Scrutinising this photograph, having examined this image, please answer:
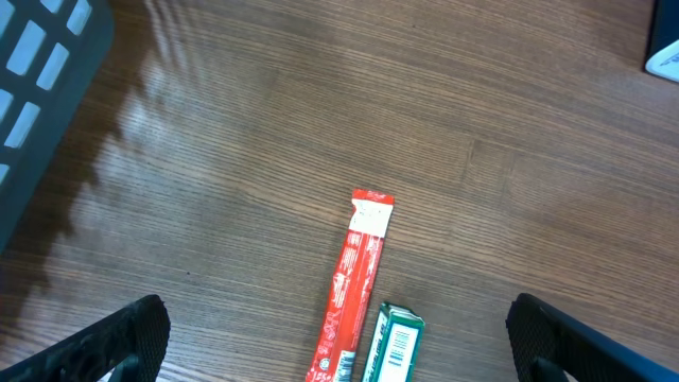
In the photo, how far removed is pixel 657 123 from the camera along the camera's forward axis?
0.993 ft

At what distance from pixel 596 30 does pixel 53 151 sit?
446mm

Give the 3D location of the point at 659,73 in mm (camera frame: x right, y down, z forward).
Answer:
(282, -105, 301)

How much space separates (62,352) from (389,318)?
0.623 feet

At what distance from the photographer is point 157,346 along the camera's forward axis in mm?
90

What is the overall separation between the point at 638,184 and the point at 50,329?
1.533 feet

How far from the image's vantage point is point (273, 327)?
246mm

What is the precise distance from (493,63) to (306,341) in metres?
0.27

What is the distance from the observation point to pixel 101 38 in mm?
230

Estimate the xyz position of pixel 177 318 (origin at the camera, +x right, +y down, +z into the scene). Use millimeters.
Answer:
(-113, 88, 238)

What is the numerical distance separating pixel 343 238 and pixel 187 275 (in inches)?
4.47

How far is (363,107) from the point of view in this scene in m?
0.27

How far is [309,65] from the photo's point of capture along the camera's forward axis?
0.27 metres

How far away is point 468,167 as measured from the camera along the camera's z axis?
0.28 meters

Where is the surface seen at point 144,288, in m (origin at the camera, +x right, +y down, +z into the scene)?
(-0.135, 0.067, 0.237)

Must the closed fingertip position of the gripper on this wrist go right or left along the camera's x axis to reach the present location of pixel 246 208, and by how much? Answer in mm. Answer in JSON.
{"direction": "left", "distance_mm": 67}

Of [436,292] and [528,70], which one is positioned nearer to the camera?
[436,292]

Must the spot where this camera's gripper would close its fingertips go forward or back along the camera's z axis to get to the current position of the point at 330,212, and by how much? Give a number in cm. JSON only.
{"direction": "forward", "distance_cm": 16.3}

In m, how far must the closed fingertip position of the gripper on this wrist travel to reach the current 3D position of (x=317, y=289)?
0.16

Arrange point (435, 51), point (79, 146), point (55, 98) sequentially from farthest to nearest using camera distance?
1. point (435, 51)
2. point (79, 146)
3. point (55, 98)

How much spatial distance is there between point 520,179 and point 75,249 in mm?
336

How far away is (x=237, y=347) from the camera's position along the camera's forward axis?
242 millimetres

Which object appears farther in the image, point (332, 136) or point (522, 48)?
point (522, 48)

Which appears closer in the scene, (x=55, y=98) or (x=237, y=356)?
(x=55, y=98)

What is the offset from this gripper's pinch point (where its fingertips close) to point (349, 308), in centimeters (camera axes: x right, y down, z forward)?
(0.8, 4.9, 14.9)

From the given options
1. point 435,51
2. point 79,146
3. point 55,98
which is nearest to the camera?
point 55,98

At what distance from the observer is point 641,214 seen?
293 millimetres
